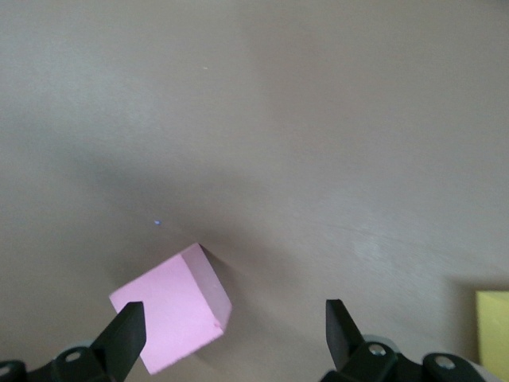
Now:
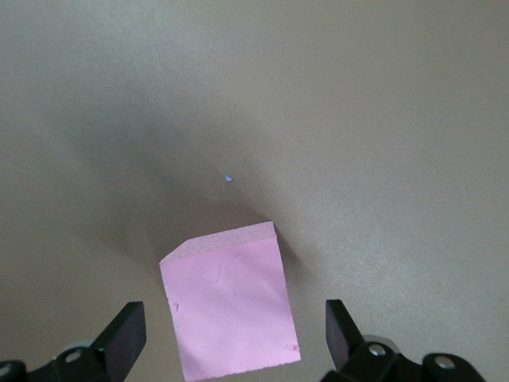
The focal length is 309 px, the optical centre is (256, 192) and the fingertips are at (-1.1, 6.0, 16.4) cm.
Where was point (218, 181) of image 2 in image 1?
[150, 226]
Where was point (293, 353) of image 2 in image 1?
[216, 330]
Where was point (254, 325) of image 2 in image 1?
[184, 318]
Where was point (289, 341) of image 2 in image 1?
[211, 321]
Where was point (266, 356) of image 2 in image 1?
[200, 337]
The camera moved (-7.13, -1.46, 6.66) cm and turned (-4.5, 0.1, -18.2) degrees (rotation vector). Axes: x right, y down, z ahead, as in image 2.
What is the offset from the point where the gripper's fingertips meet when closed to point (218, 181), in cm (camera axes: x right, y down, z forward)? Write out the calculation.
Same point in image 1: (150, 226)
Lens distortion: small
Corrected for the turn = (150, 226) rotated by (4.5, -0.1, 18.2) degrees = (148, 167)
Shift in x = 148 − 218 = -70 px
Pixels from centre = 148 − 256 = -108 px
Depth = (focal length × move right − pixels from centre × move ahead) ÷ shift = (309 × (-7.13) − (-108) × 6.66) ÷ (-70) = (-2203.17 − (-719.28)) ÷ (-70) = -1483.89 ÷ (-70) = 21.2 cm
Right of the camera = (x − centre x) × depth ÷ focal length = (218 − 256) × 21.2 ÷ 309 = -2.6 cm
Down from the camera = (y − centre y) × depth ÷ focal length = (181 − 192) × 21.2 ÷ 309 = -0.8 cm
From the fingertips = (right, down, depth) − fingertips = (-2.6, -0.8, 21.2) − (-1.1, 6.0, 16.4) = (-1.5, -6.8, 4.8) cm
If I closed now, would that point be between the fingertips? no
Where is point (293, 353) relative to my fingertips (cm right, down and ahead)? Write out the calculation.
Same point in image 1: (216, 330)
Lens distortion: small
Corrected for the turn = (216, 330) rotated by (4.5, -0.1, 18.2) degrees = (180, 284)
Shift in x = 180 − 293 = -113 px
Pixels from centre = 180 − 256 = -76 px
Depth = (focal length × move right − pixels from centre × move ahead) ÷ shift = (309 × (-7.13) − (-76) × 6.66) ÷ (-113) = (-2203.17 − (-506.16)) ÷ (-113) = -1697.01 ÷ (-113) = 15.0 cm
Right of the camera = (x − centre x) × depth ÷ focal length = (293 − 256) × 15.0 ÷ 309 = 1.8 cm
Down from the camera = (y − centre y) × depth ÷ focal length = (353 − 192) × 15.0 ÷ 309 = 7.8 cm
From the fingertips = (right, down, depth) − fingertips = (1.8, 7.8, 15.0) − (-1.1, 6.0, 16.4) = (2.9, 1.8, -1.4) cm
If I closed now, would that point be between the fingertips? no
